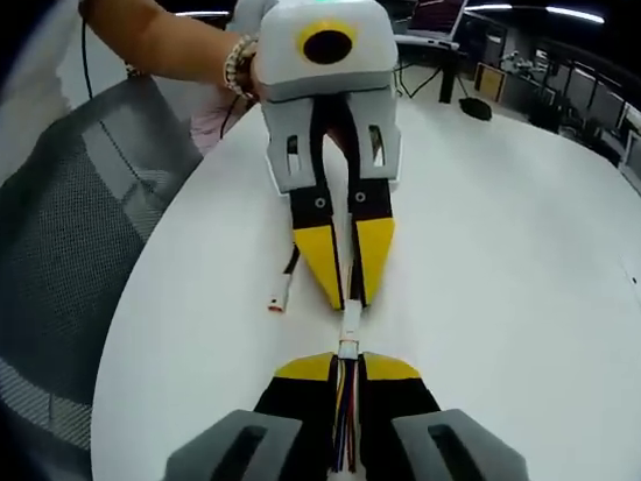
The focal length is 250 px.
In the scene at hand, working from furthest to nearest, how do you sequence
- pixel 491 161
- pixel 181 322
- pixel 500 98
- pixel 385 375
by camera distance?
pixel 500 98, pixel 491 161, pixel 181 322, pixel 385 375

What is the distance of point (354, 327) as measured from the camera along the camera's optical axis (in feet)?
0.425

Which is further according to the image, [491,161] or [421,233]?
[491,161]

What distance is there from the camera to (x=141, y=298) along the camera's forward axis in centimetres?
16.8

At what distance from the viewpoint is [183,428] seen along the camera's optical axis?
0.101 metres

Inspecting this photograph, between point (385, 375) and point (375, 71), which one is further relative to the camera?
point (375, 71)

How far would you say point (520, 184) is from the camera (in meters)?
0.240

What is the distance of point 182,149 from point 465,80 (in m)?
5.596

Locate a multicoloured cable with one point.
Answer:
(345, 425)

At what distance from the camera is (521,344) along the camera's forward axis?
0.117 m

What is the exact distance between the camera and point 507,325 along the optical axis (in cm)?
12.8

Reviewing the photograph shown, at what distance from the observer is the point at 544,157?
0.304 m

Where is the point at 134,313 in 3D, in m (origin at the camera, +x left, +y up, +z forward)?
(0.158, -0.059, 0.158)

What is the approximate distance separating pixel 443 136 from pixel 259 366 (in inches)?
15.04

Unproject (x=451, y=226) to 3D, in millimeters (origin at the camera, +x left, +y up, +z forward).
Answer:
(-115, 13, 196)

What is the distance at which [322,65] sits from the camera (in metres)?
0.102

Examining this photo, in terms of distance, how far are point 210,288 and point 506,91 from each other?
16.524 ft

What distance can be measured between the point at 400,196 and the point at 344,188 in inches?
2.19
